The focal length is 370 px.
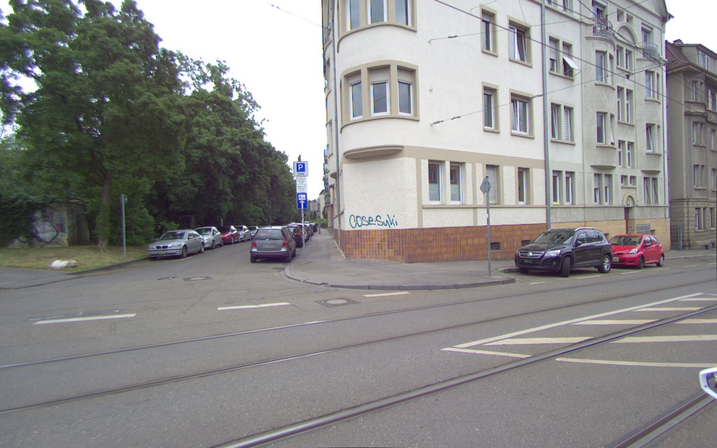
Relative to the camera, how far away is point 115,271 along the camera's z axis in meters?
13.6

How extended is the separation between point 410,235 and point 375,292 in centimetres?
545

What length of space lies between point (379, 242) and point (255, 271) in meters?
4.74

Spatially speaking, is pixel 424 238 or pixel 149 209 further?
pixel 149 209

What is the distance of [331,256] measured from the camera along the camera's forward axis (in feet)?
51.1

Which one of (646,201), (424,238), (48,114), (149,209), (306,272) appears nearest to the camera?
(306,272)

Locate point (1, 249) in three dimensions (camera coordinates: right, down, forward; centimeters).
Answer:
(-1680, 103, 1717)

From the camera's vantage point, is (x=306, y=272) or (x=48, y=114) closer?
(x=306, y=272)

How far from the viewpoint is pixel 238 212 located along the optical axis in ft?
160

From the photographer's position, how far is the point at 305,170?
1507 cm

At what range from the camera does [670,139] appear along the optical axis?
94.2 ft

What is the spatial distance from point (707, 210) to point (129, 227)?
45033mm

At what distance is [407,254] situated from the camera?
13.9 metres

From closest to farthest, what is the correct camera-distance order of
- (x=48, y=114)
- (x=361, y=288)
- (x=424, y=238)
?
1. (x=361, y=288)
2. (x=424, y=238)
3. (x=48, y=114)

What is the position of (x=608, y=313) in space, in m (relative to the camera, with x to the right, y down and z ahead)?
(4.49, 1.51, 6.69)

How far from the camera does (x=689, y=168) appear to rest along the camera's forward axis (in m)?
29.2

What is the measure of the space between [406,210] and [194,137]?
853 inches

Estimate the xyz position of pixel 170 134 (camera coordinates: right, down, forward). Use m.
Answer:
(-9.78, -4.53, 18.81)

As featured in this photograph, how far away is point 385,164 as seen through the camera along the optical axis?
14.1 metres

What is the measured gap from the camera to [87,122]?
67.3 feet

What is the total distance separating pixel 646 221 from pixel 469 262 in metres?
18.0

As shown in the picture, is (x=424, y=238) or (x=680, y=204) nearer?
(x=424, y=238)

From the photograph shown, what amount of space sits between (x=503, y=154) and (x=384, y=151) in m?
6.37
